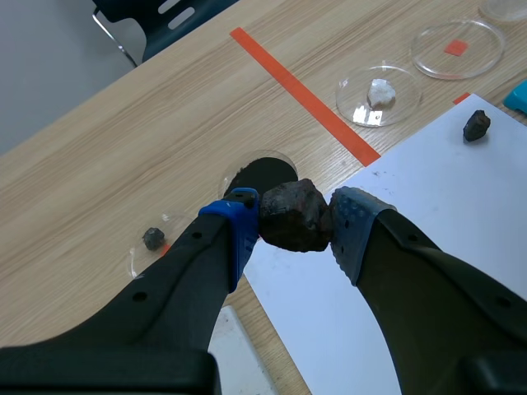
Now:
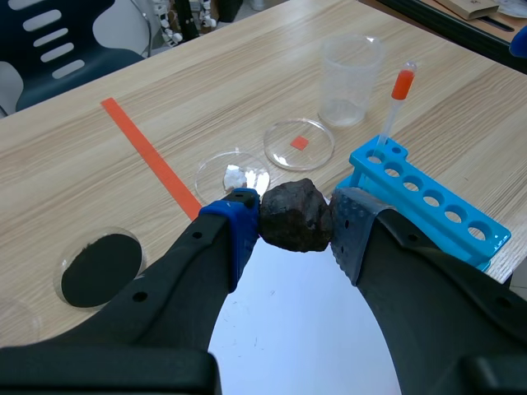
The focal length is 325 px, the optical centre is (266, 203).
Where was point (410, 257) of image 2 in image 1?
on the gripper
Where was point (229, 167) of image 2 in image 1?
[374, 81]
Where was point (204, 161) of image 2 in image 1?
[344, 79]
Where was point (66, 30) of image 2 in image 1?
out of view
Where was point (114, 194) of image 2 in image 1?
[256, 119]
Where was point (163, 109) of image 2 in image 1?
[293, 30]
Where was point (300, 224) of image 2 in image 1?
moved
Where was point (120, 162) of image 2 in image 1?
[257, 88]
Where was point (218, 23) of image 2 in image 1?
out of view
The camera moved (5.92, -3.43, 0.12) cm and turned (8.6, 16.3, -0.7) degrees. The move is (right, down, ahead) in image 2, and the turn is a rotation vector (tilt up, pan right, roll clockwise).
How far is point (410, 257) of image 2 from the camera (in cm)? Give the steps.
In image 1: it moves with the camera, so can't triangulate
Estimated depth ≈ 9.4 cm
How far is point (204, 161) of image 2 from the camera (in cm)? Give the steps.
In image 1: (344, 79)
Lens distortion: small
Corrected for the turn = (344, 79) rotated by (-8.6, -16.3, 0.7) degrees = (250, 135)
Disparity in x = 250 - 204 = 46 px
Pixels from centre = 250 - 266 = -16 px
Depth = (focal length * move right - pixels from centre * move ahead) / disparity = (325 * 5.92 - (-16) * 0.12) / 46 = (1924 - (-1.92)) / 46 = 1925.92 / 46 = 41.9 cm
